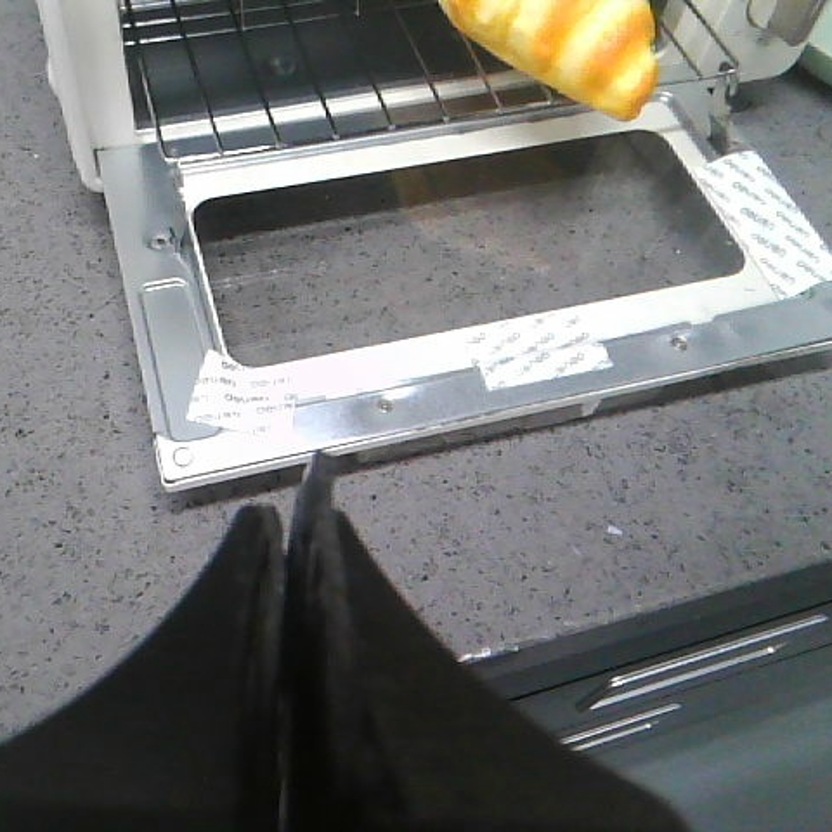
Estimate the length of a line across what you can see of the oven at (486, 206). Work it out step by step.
Real size: about 28.2 cm
Edge pixels: (116, 244), (775, 178)
Apparent size = sqrt((775 - 116)^2 + (244 - 178)^2) = 662 px
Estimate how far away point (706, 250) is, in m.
0.383
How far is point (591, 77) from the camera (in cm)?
33.0
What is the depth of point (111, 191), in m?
0.353
